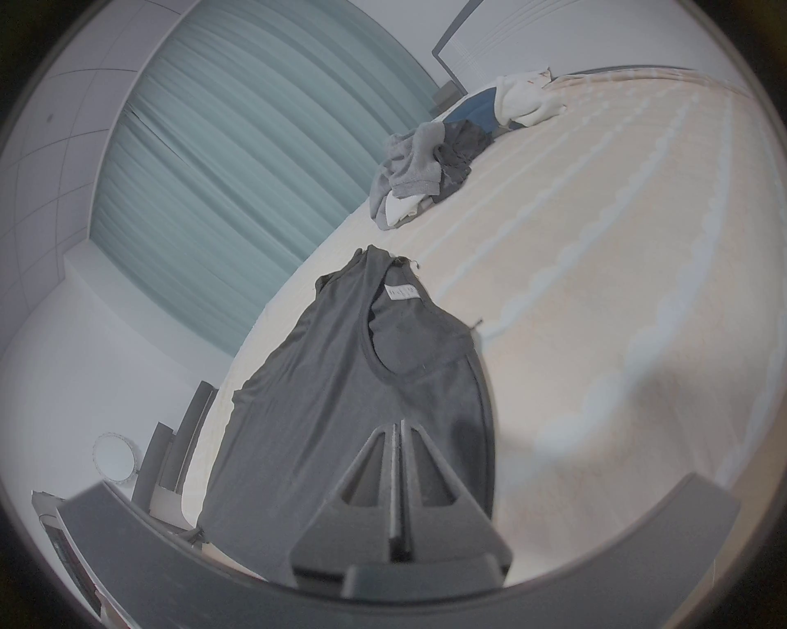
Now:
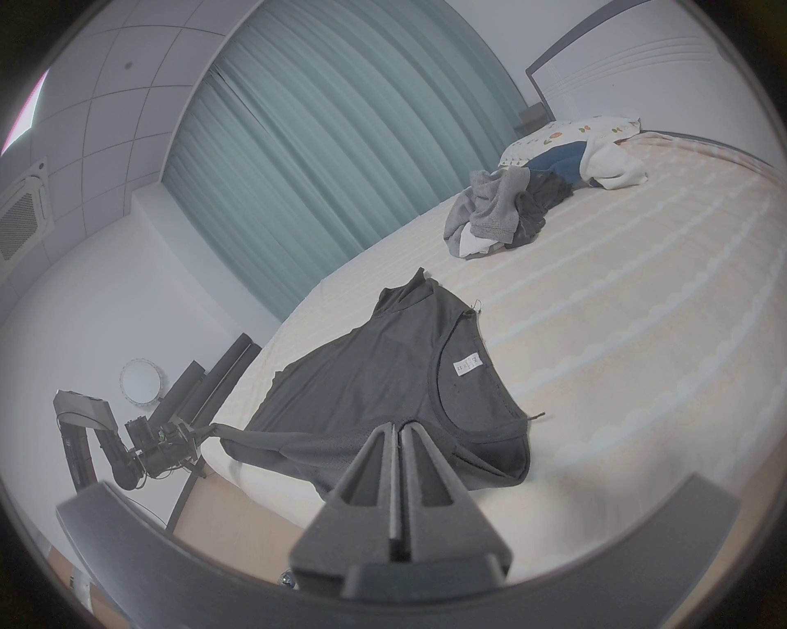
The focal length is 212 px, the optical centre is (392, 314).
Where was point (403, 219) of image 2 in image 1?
[337, 223]
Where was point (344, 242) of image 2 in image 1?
[282, 260]
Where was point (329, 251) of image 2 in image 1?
[269, 272]
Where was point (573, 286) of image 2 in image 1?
[517, 204]
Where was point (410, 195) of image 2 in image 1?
[339, 197]
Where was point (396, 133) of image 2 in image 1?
[314, 137]
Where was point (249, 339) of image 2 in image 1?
[209, 386]
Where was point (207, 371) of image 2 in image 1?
[175, 430]
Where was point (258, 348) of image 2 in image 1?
[217, 391]
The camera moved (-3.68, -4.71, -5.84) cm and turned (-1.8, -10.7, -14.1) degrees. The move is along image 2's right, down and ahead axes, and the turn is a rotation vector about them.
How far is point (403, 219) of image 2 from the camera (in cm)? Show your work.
Match in image 1: (337, 223)
Lens distortion: small
Without the rotation = (337, 223) rotated by (1.8, 10.7, 14.1) degrees = (401, 211)
Disparity in y = 211 - 219 = -8 px, too small to triangulate
Estimated depth ≈ 160.3 cm
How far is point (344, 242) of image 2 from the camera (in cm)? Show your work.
Match in image 1: (282, 260)
Lens distortion: too large to triangulate
Estimated depth ≈ 179.7 cm
